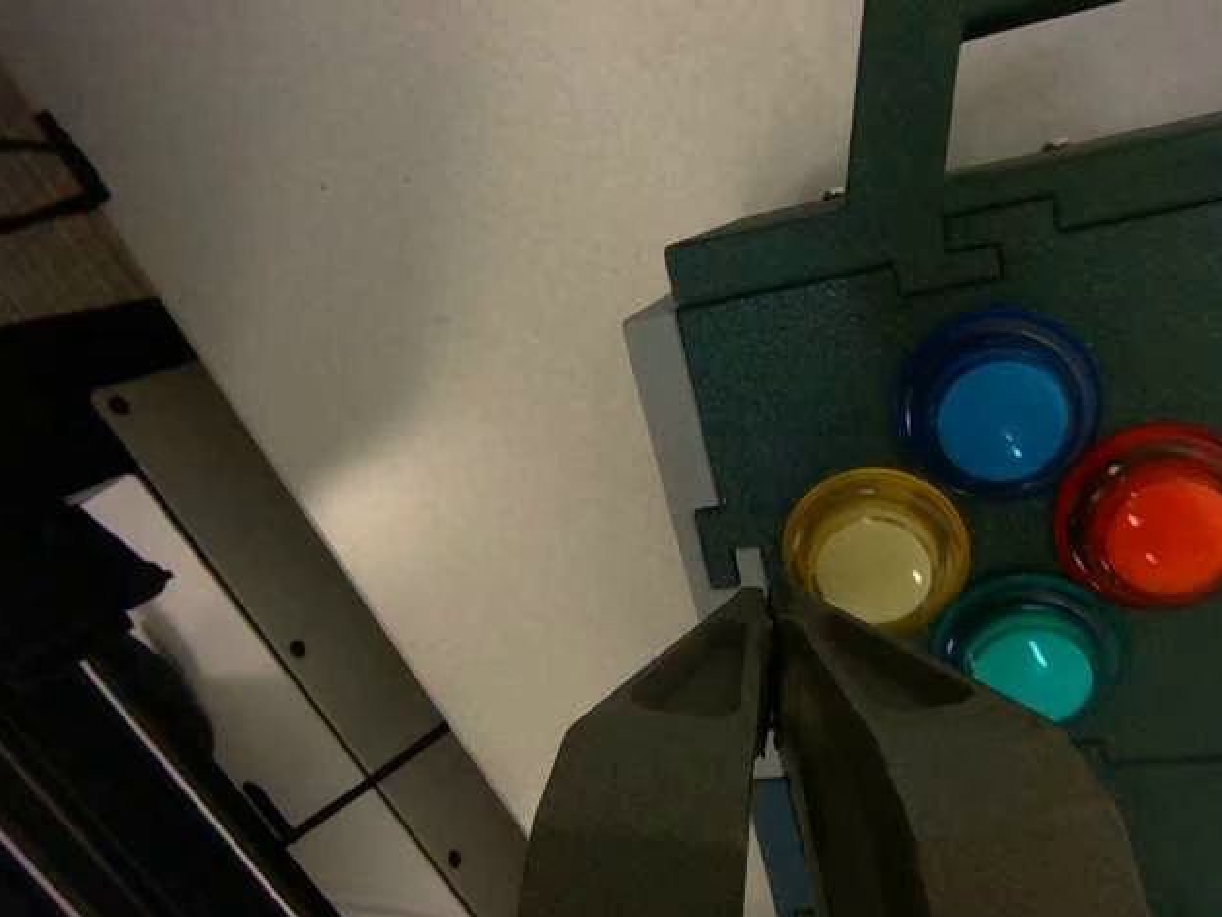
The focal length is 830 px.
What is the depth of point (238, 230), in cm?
24.6
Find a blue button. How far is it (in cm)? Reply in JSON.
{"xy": [1003, 407], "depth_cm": 12.8}
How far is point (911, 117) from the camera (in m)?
0.125
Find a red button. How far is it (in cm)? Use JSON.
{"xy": [1158, 516], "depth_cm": 12.8}
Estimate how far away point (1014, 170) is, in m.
0.124
